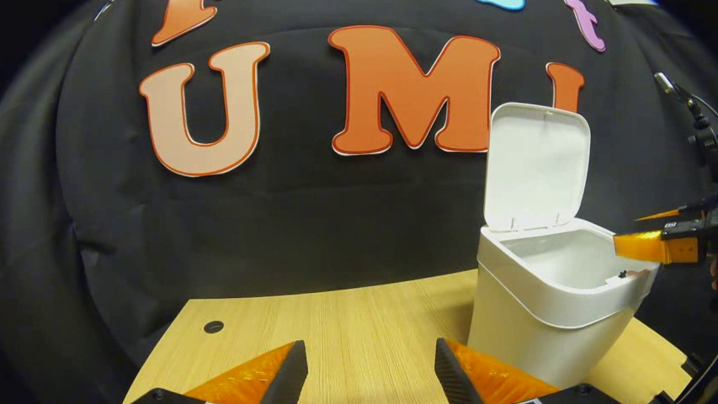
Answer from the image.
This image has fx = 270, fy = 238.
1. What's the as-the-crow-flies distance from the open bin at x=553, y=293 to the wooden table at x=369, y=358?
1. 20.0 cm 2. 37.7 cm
2
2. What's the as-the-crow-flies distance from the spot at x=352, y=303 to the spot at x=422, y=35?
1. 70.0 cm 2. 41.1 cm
1
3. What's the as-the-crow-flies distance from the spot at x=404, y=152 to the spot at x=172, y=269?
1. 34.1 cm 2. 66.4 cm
2
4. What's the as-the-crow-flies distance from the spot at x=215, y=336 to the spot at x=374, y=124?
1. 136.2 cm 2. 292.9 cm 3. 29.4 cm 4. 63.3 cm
4
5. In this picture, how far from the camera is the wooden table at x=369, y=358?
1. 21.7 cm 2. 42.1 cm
2
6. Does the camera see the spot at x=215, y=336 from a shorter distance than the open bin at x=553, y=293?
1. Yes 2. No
2
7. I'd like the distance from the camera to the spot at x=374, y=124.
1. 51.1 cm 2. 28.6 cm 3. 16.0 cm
1
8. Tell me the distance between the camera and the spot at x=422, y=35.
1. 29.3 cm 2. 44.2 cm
2
